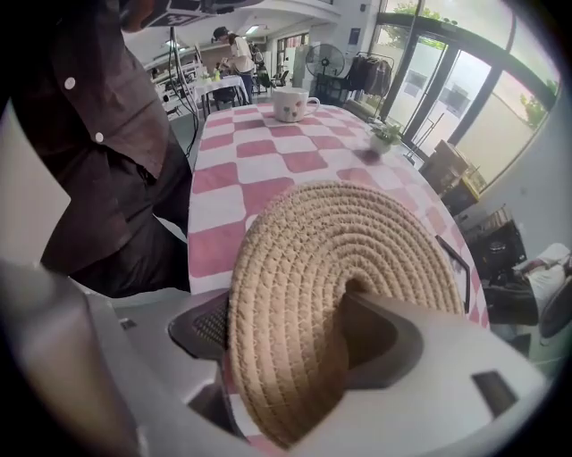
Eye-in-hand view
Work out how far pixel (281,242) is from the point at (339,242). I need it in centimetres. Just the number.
3.2
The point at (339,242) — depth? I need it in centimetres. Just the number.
7.2
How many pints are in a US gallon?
There are 8 pints in a US gallon.
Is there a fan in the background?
Yes, there is.
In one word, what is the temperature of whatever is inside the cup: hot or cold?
Unknown
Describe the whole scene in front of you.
My gripper is holding a round, woven, tan mat above a table with a pink and white checkered cloth. A cup and a small potted plant sit farther along the table, and someone in dark clothes stands to the left. Behind them is a bright room with large glass doors, a fan and another person in a hat.
